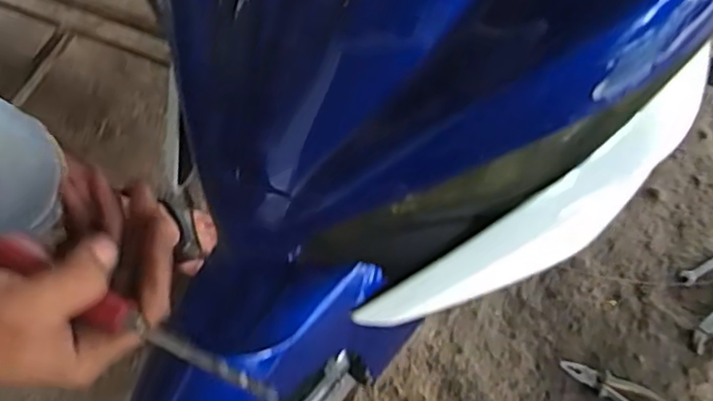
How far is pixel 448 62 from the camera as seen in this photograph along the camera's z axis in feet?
1.098

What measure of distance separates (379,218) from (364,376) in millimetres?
396

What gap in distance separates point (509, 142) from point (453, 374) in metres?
0.733

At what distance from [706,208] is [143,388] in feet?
3.252

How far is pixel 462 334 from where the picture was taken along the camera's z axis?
40.09 inches

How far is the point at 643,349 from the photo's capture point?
99.9 cm

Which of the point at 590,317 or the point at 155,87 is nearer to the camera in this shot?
the point at 590,317

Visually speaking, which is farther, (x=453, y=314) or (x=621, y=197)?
(x=453, y=314)

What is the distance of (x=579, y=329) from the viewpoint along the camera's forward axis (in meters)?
1.021

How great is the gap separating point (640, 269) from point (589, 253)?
0.092 m

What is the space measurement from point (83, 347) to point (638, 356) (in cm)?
92.4

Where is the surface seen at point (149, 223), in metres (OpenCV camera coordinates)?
(-0.116, 0.013, 0.343)

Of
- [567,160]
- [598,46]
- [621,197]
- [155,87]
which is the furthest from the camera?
[155,87]

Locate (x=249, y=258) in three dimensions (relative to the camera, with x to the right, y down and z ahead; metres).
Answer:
(-0.089, 0.049, 0.511)

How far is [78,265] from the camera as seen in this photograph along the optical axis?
1.011 ft

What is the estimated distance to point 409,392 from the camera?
0.983m

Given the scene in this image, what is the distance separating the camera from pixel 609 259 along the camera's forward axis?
42.01 inches

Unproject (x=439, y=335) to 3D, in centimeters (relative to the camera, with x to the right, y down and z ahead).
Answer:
(13.9, 22.6, 101.8)

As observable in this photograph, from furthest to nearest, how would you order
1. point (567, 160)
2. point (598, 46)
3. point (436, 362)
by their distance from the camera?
point (436, 362) > point (567, 160) > point (598, 46)

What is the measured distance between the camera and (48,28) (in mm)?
1294

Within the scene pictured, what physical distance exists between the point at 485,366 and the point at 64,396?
691 mm

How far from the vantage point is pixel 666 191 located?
1.107m

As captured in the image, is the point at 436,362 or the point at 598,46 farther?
the point at 436,362
